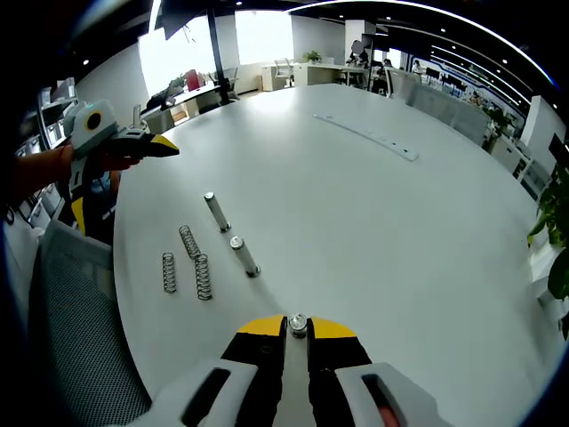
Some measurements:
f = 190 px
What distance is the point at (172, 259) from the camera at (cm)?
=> 20.7 centimetres.
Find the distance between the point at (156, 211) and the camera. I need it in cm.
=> 26.8 centimetres.
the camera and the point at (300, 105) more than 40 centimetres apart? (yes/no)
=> Yes.
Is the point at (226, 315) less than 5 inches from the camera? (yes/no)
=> No.
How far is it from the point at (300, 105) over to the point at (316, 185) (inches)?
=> 17.7 inches.
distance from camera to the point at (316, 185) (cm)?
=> 27.8 centimetres.
